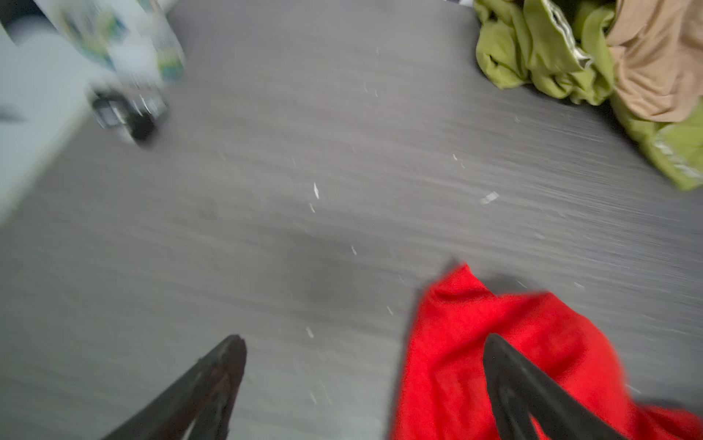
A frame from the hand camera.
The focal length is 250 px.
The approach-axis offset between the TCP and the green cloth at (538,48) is 25.3 cm.
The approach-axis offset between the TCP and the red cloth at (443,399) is 4.3 cm.
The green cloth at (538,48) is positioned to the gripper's right.
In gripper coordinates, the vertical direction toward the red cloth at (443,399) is down.
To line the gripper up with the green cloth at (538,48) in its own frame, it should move 20.1 cm right and 11.6 cm up.
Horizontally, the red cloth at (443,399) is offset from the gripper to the right.
